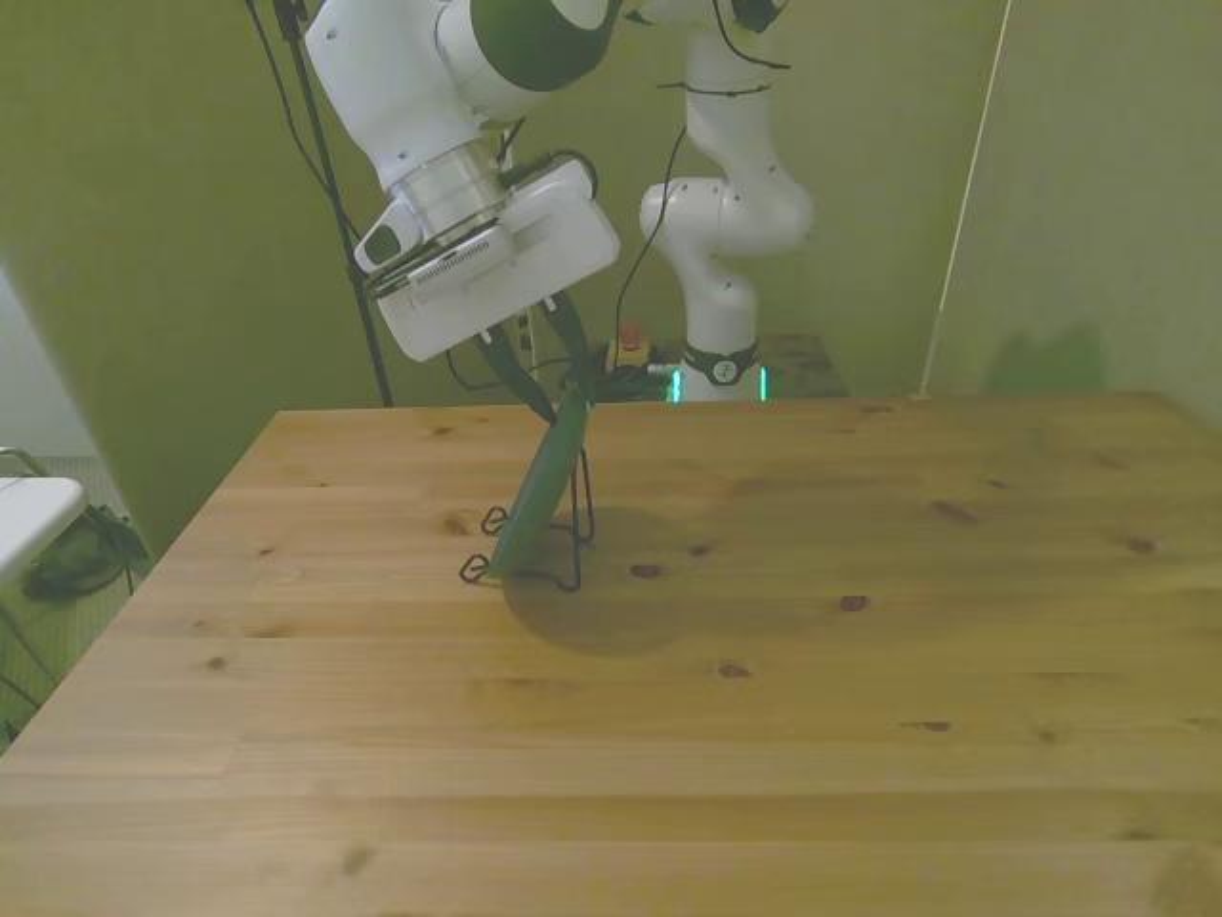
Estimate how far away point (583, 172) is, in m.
0.56
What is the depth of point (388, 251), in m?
0.57
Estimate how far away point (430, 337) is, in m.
0.61
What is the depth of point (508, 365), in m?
0.62
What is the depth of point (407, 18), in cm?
51.9
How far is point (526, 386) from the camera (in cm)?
63.0
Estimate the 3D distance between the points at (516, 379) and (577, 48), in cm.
25.1
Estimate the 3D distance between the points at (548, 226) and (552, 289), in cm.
4.9
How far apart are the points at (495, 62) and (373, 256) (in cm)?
16.8
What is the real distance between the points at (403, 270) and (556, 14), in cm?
21.3
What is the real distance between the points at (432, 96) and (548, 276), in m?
0.15
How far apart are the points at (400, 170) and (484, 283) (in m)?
0.10
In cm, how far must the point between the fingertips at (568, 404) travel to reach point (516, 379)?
5.0
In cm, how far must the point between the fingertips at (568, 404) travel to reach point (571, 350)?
5.3
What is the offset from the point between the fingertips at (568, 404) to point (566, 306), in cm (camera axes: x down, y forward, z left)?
-7.4, -4.9, -0.1
